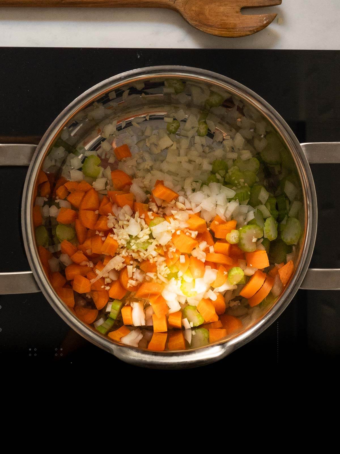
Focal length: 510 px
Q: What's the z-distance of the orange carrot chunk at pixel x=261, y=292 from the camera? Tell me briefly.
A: The depth is 43.1 centimeters.
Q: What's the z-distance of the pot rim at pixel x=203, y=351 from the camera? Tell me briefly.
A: The depth is 40.6 centimeters.
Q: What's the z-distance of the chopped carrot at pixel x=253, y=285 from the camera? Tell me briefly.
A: The depth is 42.8 centimeters.
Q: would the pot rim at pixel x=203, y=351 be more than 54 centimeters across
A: No.
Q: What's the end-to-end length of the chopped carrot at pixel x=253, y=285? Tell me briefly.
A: Maybe 2.6 centimeters.
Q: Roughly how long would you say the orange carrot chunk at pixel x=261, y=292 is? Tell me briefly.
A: 3.1 centimeters, roughly.
